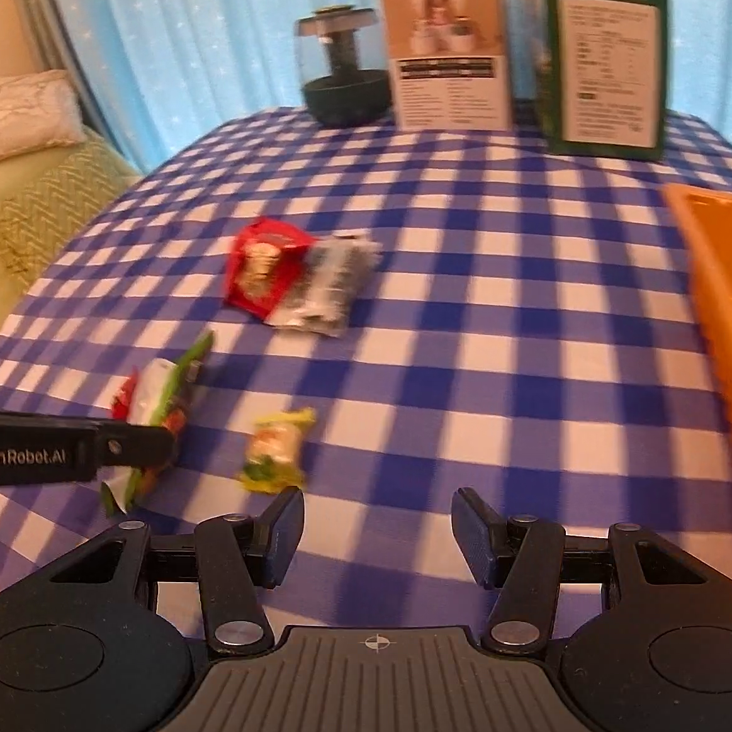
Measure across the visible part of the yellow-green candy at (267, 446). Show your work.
Real size: about 2.5 cm
Edge pixels: (248, 443), (300, 453)
Size in the image = sqrt((300 - 248)^2 + (453 - 443)^2) = 53 px
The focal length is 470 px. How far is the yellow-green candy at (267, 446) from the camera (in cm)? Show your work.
Depth = focal length * real size / size in the image = 470 * 2.5 / 53 = 22.2 cm
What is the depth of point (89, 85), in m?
1.037
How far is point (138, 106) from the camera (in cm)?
109.7
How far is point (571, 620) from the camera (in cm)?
14.6
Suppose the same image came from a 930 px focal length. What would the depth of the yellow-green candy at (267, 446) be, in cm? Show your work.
Depth = focal length * real size / size in the image = 930 * 2.5 / 53 = 43.9 cm
